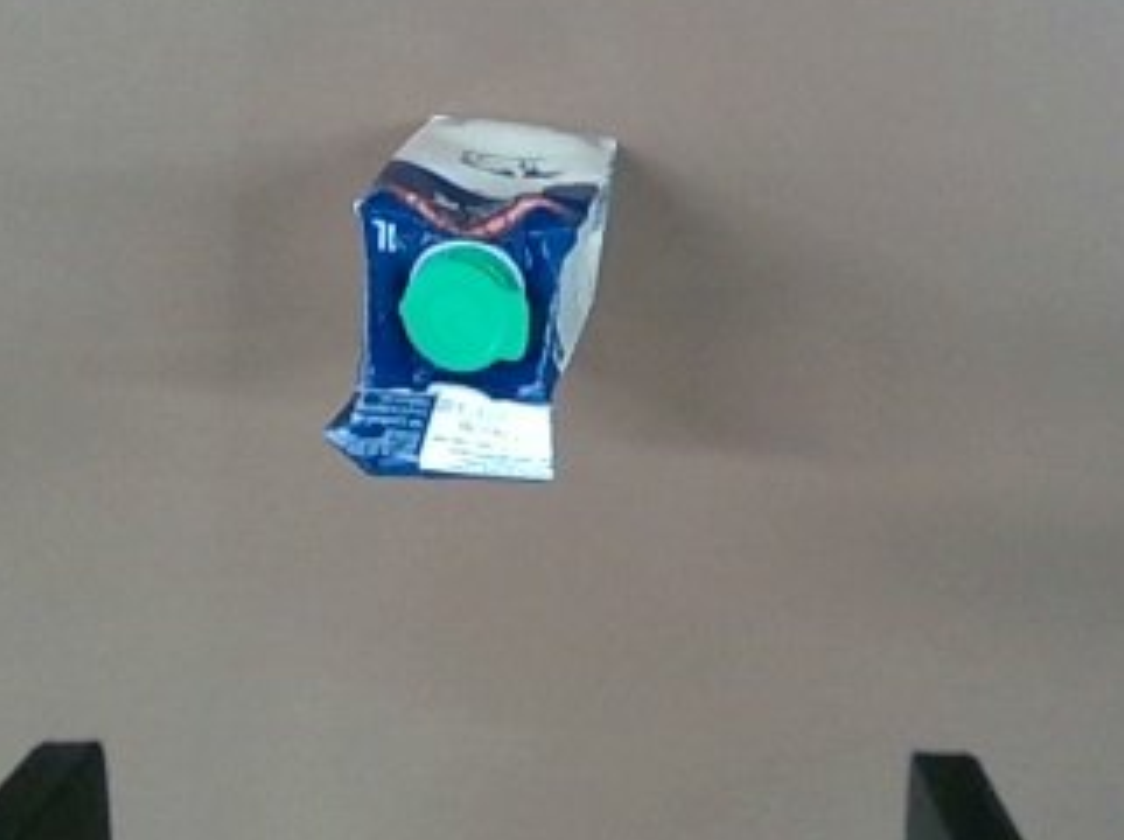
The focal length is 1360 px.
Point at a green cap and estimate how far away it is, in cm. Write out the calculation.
Position in the image: (467, 313)
Opposite edges: (444, 247), (484, 366)
Size in pixels = sqrt((484 - 444)^2 + (366 - 247)^2) = 126 px
Physical size: about 3.3 cm
Depth = focal length * physical size / size in pixels = 1360 * 3.3 / 126 = 35.6 cm
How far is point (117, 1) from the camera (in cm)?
52.9
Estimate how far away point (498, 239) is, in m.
0.358
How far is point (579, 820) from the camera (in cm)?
61.2
